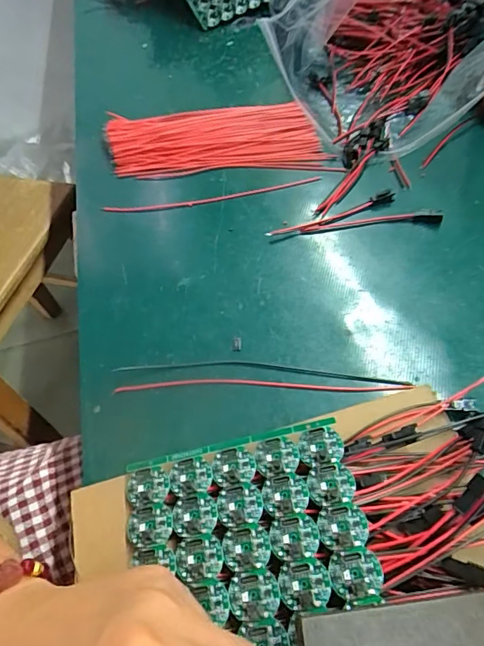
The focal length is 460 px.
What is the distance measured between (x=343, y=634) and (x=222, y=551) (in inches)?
2.54

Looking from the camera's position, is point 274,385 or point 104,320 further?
point 104,320

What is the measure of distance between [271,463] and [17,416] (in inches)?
22.21

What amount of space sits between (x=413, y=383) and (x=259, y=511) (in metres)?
0.12

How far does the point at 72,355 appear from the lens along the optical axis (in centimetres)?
119.4

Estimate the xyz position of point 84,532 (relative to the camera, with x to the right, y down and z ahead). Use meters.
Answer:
(-0.078, 0.104, 0.228)

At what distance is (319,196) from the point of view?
35.7cm

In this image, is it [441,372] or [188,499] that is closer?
[188,499]

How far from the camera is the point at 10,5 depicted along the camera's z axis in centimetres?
120.3

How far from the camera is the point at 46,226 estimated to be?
682mm

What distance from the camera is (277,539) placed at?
20.7 centimetres

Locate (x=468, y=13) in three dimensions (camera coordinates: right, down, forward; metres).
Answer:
(0.215, -0.294, 0.437)

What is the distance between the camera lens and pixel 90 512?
0.768ft

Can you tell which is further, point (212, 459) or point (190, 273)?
point (190, 273)

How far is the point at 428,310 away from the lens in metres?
0.29

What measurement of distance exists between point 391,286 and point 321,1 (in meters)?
0.28

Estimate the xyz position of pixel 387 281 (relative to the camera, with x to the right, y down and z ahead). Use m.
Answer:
(0.097, -0.028, 0.306)

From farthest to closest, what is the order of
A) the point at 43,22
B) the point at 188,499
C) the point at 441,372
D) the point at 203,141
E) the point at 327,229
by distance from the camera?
the point at 43,22 > the point at 203,141 > the point at 327,229 > the point at 441,372 > the point at 188,499

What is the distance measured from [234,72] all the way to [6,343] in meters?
0.94

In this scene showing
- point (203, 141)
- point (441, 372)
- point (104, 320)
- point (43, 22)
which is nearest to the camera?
point (441, 372)

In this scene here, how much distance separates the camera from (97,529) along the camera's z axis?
22.8cm

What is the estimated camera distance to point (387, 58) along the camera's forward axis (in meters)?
0.43

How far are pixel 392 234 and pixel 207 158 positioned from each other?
168 millimetres
